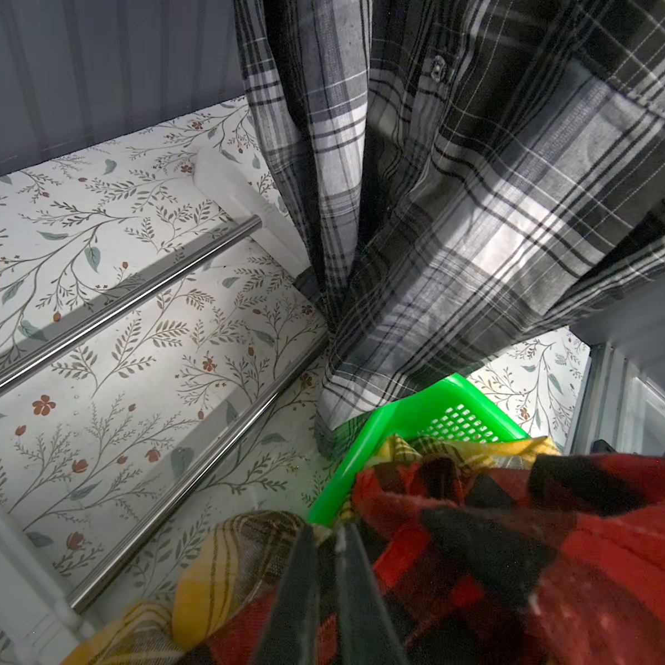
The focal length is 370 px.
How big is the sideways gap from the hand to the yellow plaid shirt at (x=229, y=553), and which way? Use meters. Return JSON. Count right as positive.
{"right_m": -0.056}

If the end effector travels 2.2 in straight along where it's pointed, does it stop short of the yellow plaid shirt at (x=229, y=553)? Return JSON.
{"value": true}

